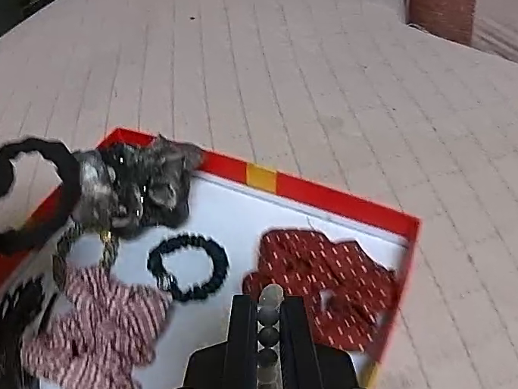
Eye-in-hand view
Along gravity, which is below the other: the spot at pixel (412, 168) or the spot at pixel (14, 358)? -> The one that's lower is the spot at pixel (412, 168).
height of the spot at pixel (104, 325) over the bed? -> The spot at pixel (104, 325) is 3.6 cm above the bed.
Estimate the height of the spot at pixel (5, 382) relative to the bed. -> Measured up from the bed, the spot at pixel (5, 382) is at 3.9 cm.
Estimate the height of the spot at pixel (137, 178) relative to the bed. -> The spot at pixel (137, 178) is 4.8 cm above the bed.
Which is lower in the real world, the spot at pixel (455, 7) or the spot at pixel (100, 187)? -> Of the spot at pixel (455, 7) and the spot at pixel (100, 187), the spot at pixel (455, 7) is lower.
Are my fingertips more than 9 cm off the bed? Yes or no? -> yes
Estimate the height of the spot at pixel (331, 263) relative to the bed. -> Measured up from the bed, the spot at pixel (331, 263) is at 3.3 cm.
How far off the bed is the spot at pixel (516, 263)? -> Relative to the bed, the height of the spot at pixel (516, 263) is 0.0 cm.
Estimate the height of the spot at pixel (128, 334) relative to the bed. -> Measured up from the bed, the spot at pixel (128, 334) is at 3.4 cm.
